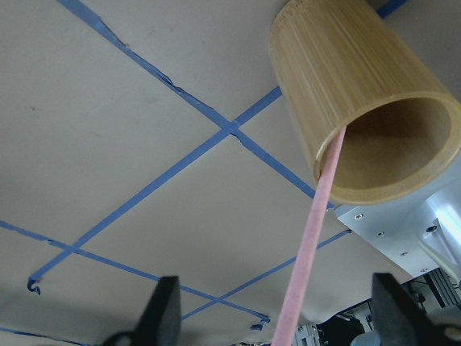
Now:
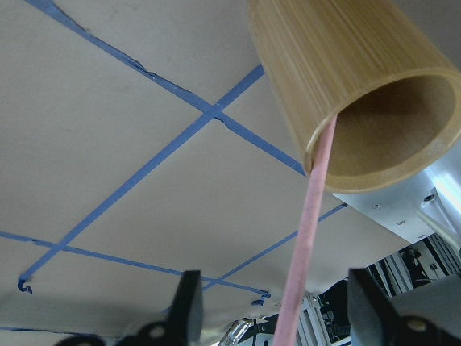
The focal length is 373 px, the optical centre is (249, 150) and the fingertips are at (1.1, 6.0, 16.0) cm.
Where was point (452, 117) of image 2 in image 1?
[448, 139]
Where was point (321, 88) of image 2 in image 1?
[332, 104]
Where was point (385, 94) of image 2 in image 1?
[389, 118]
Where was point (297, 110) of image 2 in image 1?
[310, 123]
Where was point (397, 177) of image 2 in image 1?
[398, 193]
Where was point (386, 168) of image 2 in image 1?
[387, 184]
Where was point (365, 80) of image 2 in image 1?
[370, 98]
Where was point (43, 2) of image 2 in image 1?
[92, 18]
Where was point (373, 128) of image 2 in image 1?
[377, 148]
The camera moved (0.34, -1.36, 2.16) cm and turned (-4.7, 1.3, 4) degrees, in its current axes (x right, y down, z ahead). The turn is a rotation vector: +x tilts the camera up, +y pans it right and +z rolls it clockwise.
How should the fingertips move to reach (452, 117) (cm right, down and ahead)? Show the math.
Same point in image 1: (448, 139)
Lens distortion: small
Without the rotation = (448, 139) rotated by (4.7, -1.3, -4) degrees = (436, 95)
Shift in y = 95 - 117 = -22 px
Pixels from centre = 95 - 150 = -55 px
Depth = (focal length * move down - pixels from centre * move ahead) / shift = (373 * (-1.36) - (-55) * 2.16) / (-22) = (-507.28 - (-118.8)) / (-22) = -388.48 / (-22) = 17.7 cm
Right of the camera = (x - centre x) * depth / focal length = (452 - 249) * 17.7 / 373 = 9.6 cm
Down from the camera = (y - centre y) * depth / focal length = (117 - 150) * 17.7 / 373 = -1.6 cm
Offset = (right, down, depth) - fingertips = (9.6, -1.6, 17.7) - (1.1, 6.0, 16.0) = (8.5, -7.6, 1.7) cm
Is that point where the fingertips would close? no
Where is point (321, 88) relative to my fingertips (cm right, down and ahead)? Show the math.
Same point in image 1: (332, 104)
Lens distortion: small
Without the rotation = (332, 104) rotated by (4.7, -1.3, -4) degrees = (320, 67)
Shift in y = 67 - 88 = -21 px
Pixels from centre = 67 - 150 = -83 px
Depth = (focal length * move down - pixels from centre * move ahead) / shift = (373 * (-1.36) - (-83) * 2.16) / (-21) = (-507.28 - (-179.28)) / (-21) = -328 / (-21) = 15.6 cm
Right of the camera = (x - centre x) * depth / focal length = (321 - 249) * 15.6 / 373 = 3.0 cm
Down from the camera = (y - centre y) * depth / focal length = (88 - 150) * 15.6 / 373 = -2.6 cm
Offset = (right, down, depth) - fingertips = (3.0, -2.6, 15.6) - (1.1, 6.0, 16.0) = (1.9, -8.6, -0.4) cm
Is that point where the fingertips would close? no
